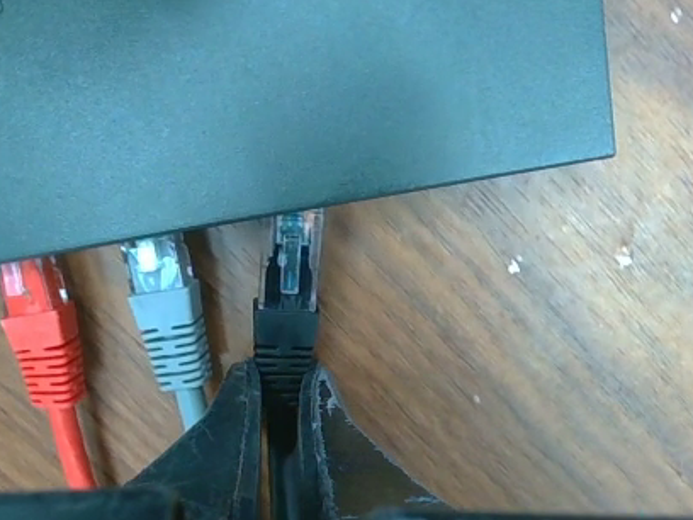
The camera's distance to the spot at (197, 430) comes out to 10.1 cm.
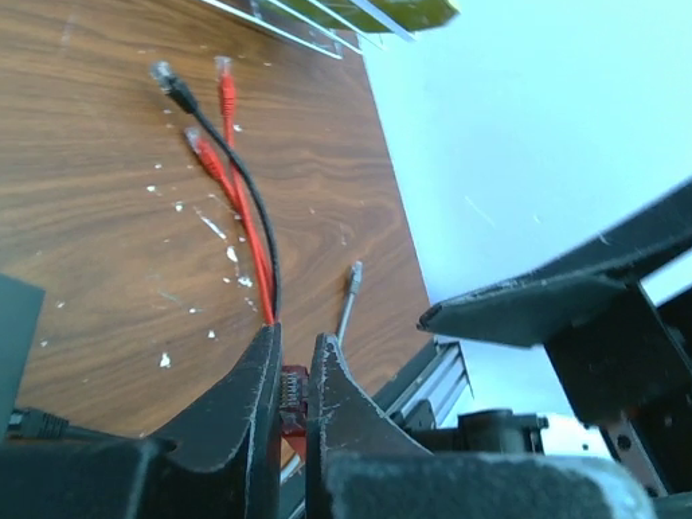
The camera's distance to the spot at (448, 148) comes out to 79.5 cm.
